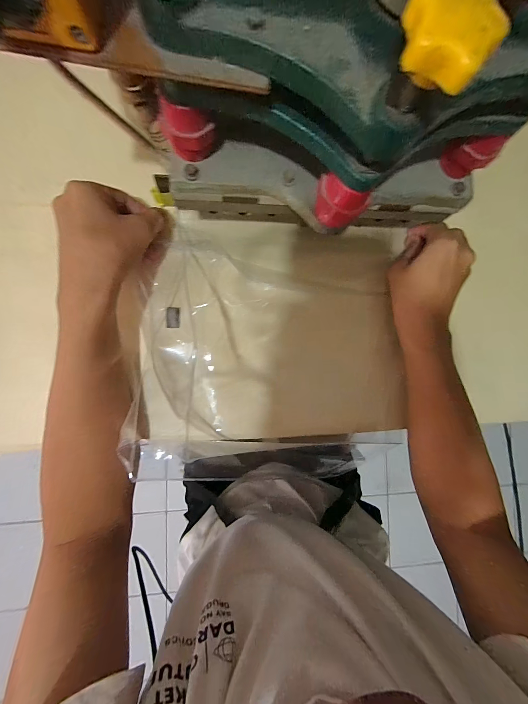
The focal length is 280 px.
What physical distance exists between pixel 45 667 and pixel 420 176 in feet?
1.584

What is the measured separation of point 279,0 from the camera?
133 mm

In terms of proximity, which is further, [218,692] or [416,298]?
[416,298]

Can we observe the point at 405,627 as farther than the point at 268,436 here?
No

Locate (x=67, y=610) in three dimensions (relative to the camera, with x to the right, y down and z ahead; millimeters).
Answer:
(-146, 193, 205)

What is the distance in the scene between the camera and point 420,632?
207 millimetres

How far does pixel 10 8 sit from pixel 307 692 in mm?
371

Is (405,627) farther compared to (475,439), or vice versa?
(475,439)

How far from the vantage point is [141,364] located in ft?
0.986

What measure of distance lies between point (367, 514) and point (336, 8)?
0.647m

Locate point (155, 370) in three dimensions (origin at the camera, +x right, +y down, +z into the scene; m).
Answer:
(-0.121, 0.020, 0.304)

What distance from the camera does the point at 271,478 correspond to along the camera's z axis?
1.716 ft

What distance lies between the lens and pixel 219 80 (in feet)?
0.489

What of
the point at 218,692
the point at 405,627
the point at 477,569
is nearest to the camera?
the point at 218,692

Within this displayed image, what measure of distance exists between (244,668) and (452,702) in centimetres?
12.7

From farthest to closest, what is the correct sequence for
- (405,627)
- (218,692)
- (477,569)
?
(477,569)
(405,627)
(218,692)

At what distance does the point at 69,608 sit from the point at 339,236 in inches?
16.75

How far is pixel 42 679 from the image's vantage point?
0.583 feet

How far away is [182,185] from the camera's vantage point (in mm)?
223

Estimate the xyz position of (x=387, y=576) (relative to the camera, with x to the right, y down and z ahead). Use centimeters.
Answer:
(12.7, 23.0, 28.2)

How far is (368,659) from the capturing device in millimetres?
182

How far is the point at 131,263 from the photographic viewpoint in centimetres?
25.0

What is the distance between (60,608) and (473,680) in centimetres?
28.8
